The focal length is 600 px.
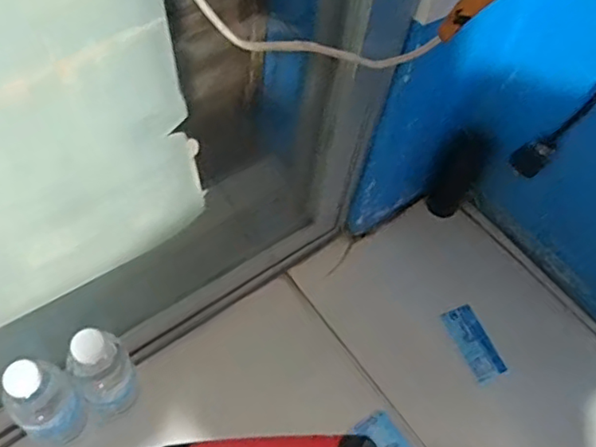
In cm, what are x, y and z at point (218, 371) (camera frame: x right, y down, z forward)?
(-9.7, 18.1, 74.6)

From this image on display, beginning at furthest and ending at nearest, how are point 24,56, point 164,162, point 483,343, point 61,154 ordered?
point 483,343 > point 164,162 > point 61,154 > point 24,56

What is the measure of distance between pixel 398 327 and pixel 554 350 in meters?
0.208

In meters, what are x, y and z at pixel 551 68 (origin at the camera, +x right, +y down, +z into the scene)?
(0.290, -0.177, 0.693)

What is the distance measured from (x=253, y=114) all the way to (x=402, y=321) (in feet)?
1.212

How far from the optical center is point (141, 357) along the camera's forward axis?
71.5cm

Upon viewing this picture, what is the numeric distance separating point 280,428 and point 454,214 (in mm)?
400

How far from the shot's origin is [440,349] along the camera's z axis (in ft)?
2.658

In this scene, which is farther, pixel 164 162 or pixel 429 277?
pixel 429 277

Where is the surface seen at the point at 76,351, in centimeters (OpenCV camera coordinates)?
(-20.5, 11.9, 55.9)

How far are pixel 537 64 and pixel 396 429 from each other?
45.9 centimetres

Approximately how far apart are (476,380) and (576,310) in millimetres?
183

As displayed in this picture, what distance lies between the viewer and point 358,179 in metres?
0.762

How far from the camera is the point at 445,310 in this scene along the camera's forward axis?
83.8 centimetres

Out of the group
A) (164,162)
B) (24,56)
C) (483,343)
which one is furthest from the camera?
(483,343)

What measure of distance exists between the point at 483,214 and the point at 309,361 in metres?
0.349

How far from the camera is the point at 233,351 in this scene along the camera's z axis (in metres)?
0.753

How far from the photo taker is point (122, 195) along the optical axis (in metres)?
0.507

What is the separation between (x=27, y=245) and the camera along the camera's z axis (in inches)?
18.72

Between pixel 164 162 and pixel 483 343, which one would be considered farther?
pixel 483 343

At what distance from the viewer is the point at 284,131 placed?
91.0 cm

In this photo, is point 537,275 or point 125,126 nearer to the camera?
point 125,126

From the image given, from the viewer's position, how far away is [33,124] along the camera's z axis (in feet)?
1.259
